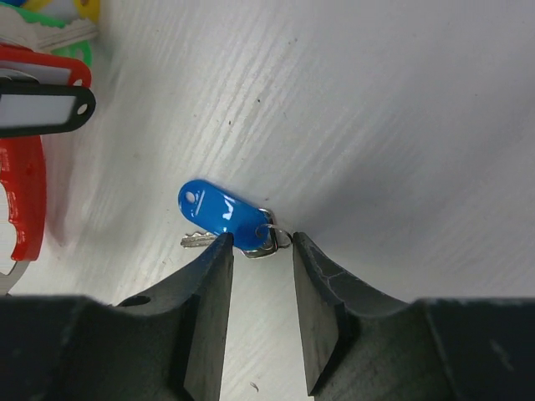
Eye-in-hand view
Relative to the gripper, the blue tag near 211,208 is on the left.
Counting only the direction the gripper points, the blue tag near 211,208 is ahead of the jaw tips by 14 mm.
